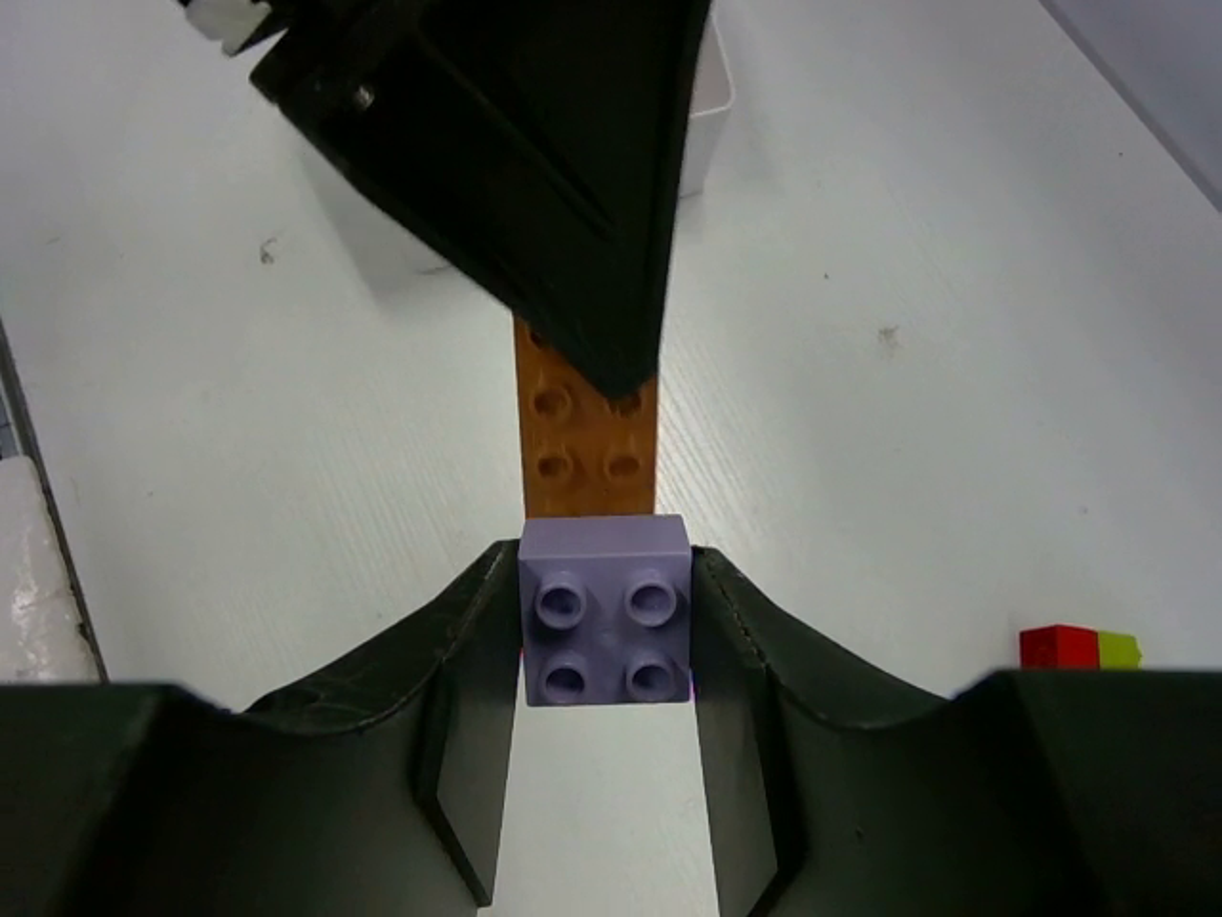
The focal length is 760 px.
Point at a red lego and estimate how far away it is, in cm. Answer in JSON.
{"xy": [1058, 648], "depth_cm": 34.9}
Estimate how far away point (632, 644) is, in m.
0.13
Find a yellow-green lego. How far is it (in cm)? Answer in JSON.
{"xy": [1119, 652], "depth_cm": 35.2}
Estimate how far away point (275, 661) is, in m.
0.35
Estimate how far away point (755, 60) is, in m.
0.49
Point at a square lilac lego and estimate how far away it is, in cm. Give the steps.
Pixel: (606, 631)
Edge pixels: (603, 516), (611, 703)
Apparent size = √((611 - 603)² + (703 - 516)²) = 187 px
Real size ≈ 3.4 cm
Distance = focal length · real size / apparent size = 760 · 3.4 / 187 = 13.8 cm
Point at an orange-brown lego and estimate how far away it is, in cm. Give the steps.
Pixel: (587, 438)
Edge pixels: (520, 419), (657, 419)
Apparent size = 657 - 520 = 137 px
Real size ≈ 3.1 cm
Distance = focal length · real size / apparent size = 760 · 3.1 / 137 = 17.2 cm
